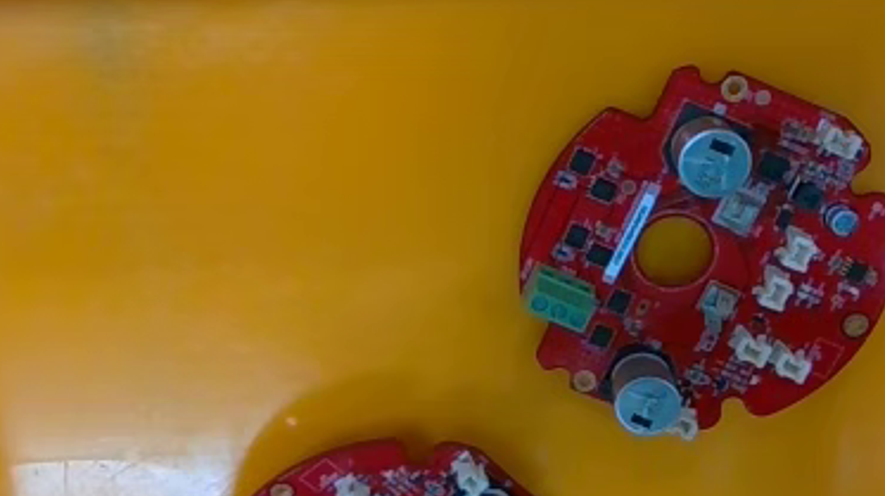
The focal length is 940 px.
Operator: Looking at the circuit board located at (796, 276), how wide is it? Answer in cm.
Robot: Roughly 9.1 cm.
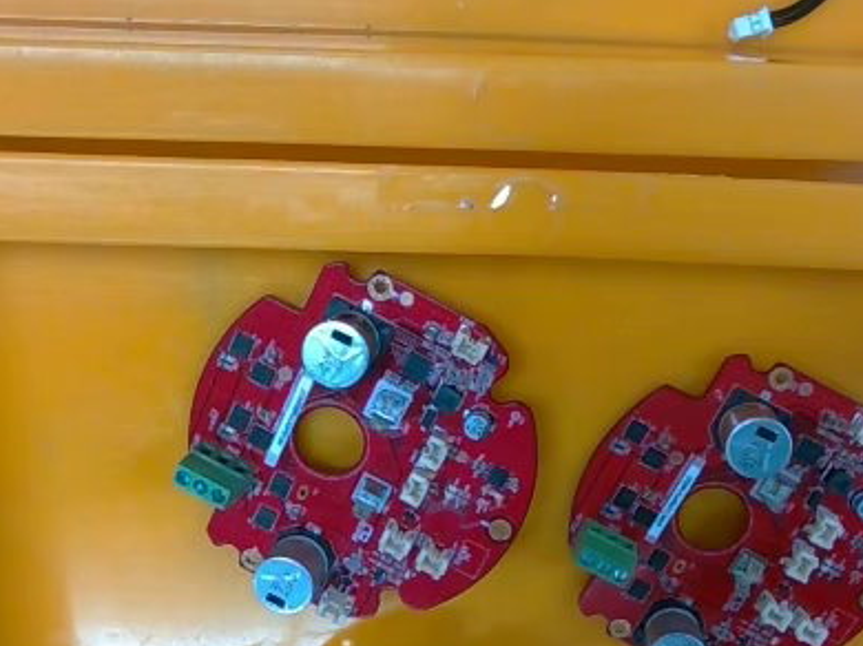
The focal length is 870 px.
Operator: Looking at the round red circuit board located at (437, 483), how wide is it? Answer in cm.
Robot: Roughly 9.0 cm.
